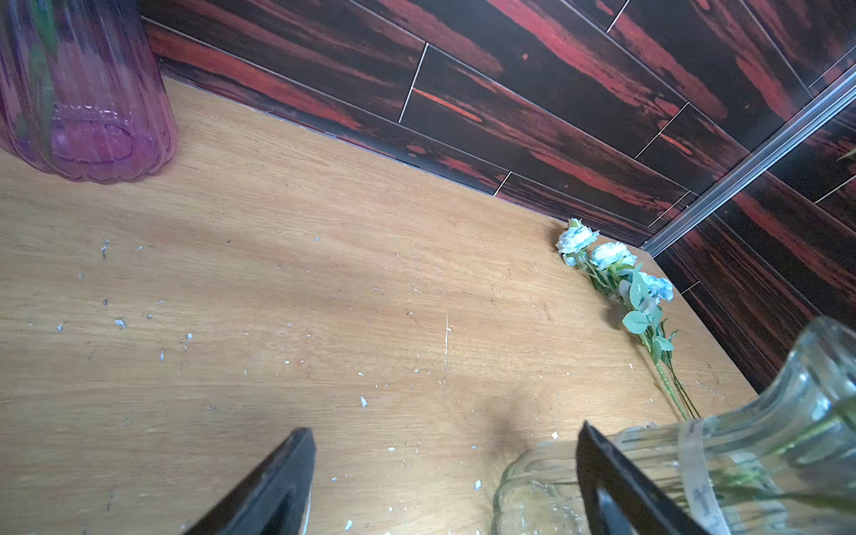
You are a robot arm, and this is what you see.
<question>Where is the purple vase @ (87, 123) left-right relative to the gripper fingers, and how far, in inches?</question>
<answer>Left by 10.1 in.</answer>
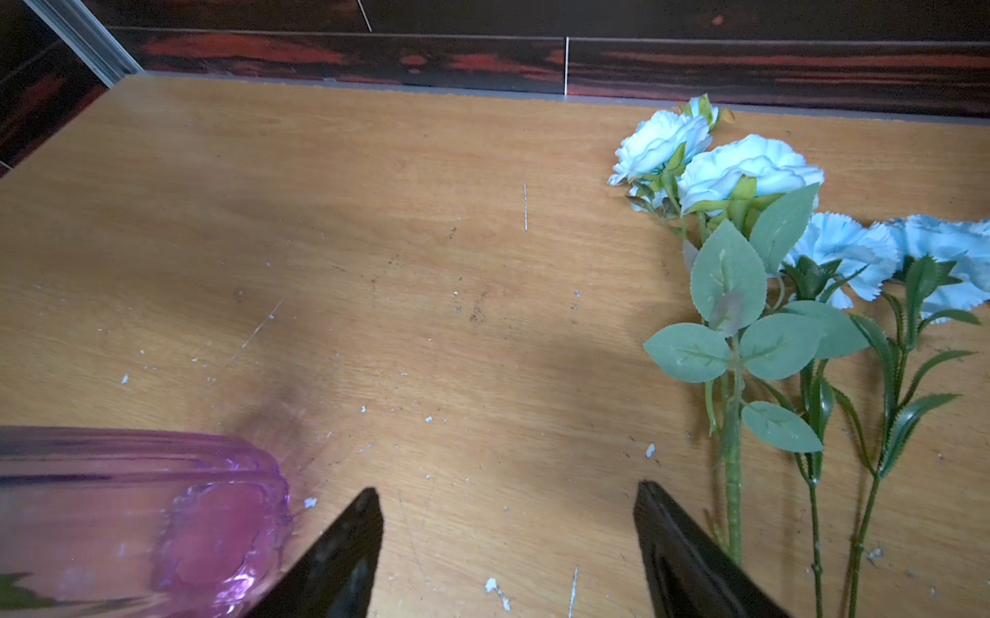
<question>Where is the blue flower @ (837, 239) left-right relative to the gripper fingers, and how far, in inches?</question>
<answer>Right by 8.1 in.</answer>
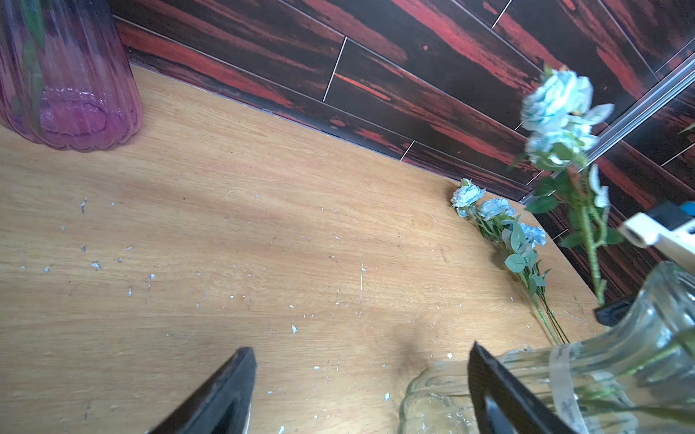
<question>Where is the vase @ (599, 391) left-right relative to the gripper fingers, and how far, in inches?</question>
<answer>Right by 4.7 in.</answer>
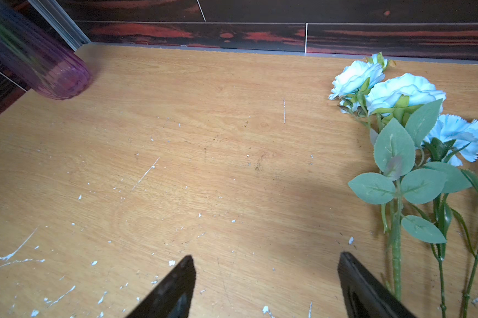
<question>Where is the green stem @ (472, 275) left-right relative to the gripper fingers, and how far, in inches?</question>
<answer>Right by 7.9 in.</answer>
